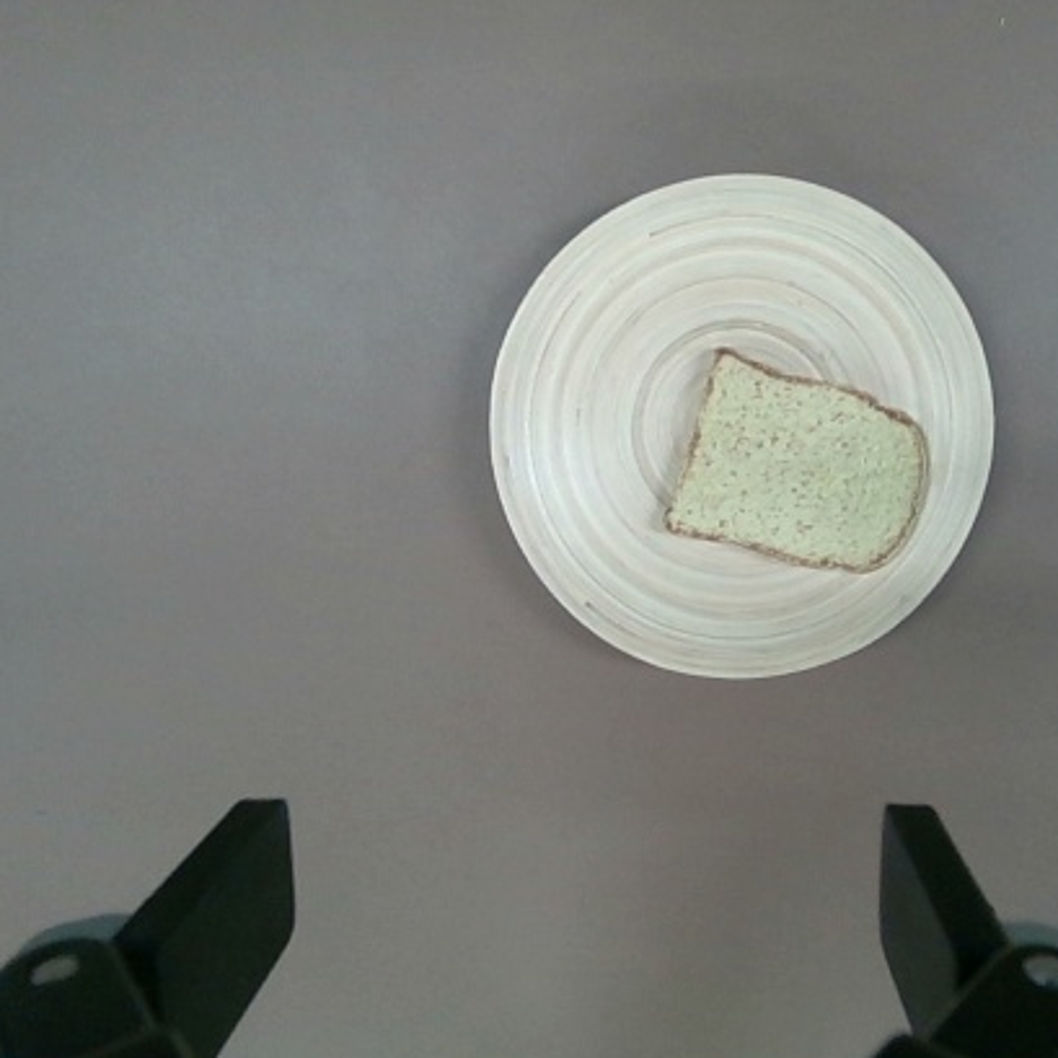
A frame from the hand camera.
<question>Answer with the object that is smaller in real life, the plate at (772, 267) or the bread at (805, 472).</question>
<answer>bread</answer>
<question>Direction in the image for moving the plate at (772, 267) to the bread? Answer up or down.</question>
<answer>down</answer>
